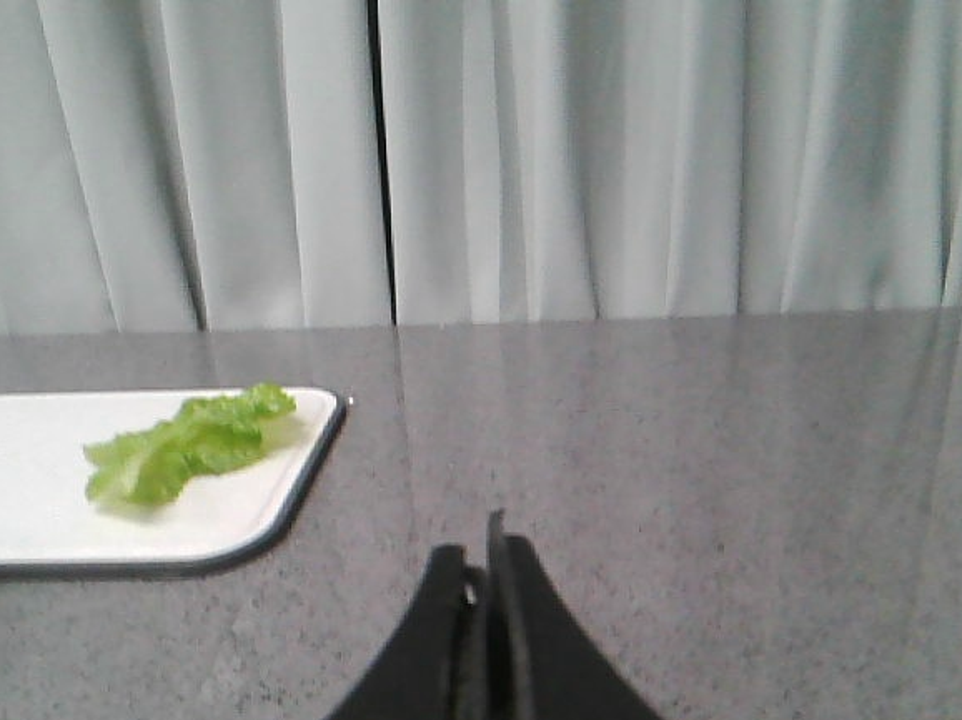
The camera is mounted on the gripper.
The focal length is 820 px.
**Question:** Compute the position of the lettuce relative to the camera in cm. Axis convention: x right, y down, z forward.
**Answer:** (-16.2, 3.6, 52.1)

